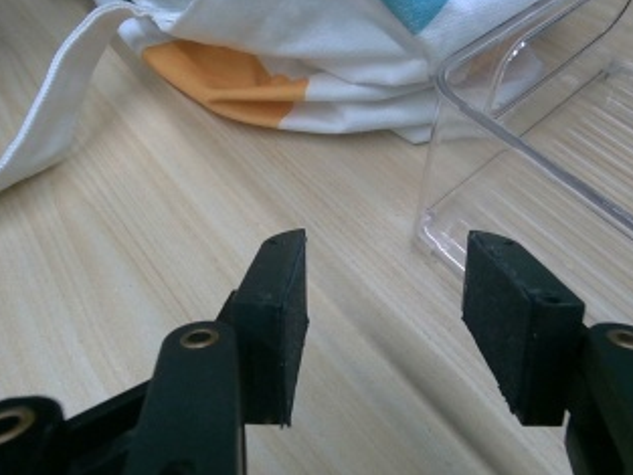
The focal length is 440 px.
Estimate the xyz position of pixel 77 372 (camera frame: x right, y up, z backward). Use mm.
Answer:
(-84, -48, -161)

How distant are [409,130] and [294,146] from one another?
0.05 meters

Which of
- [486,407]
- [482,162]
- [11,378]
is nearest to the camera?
[486,407]

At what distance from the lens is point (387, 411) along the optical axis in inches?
5.65

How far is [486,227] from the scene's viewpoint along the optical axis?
0.17 meters

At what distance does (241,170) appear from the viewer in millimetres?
199

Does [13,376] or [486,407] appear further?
[13,376]

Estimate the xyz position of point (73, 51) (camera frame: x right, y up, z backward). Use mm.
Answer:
(-104, 80, -196)

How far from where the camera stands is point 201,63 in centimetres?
21.8

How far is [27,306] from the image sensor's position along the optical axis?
0.17 meters

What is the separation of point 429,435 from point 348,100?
13.3cm

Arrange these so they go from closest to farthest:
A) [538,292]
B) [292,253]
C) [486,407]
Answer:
[538,292], [292,253], [486,407]

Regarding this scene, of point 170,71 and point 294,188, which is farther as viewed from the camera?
point 170,71

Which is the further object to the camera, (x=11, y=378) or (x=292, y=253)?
(x=11, y=378)

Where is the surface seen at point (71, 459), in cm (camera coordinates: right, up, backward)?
(-3.4, -3.1, -6.4)

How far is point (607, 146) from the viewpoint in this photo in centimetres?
18.8

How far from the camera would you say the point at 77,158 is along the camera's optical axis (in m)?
0.21

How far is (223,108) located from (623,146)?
0.599 ft

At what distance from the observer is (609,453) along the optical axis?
0.194 feet

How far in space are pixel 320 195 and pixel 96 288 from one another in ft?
0.31

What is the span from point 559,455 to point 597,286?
0.06 metres

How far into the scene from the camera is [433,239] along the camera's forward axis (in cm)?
17.3

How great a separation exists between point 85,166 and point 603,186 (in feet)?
0.75
